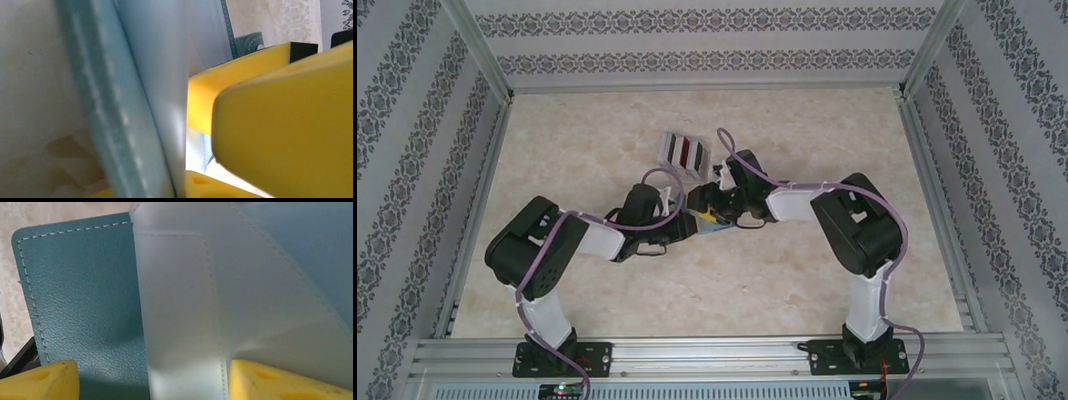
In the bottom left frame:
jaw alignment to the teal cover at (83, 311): Left 2.3 cm / up 1.4 cm
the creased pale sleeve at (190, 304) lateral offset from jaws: Right 1.1 cm
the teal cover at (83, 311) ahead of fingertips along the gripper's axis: 1.3 cm
